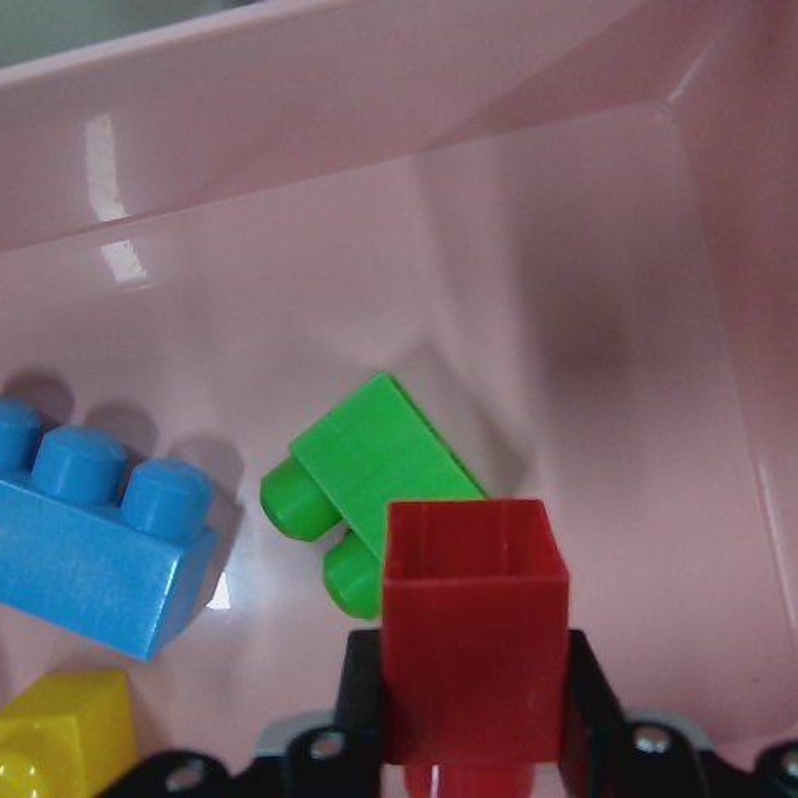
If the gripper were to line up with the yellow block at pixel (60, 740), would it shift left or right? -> Left
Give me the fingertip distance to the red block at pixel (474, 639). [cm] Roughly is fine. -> 3 centimetres
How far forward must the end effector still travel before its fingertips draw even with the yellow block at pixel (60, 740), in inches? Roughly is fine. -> 3 inches
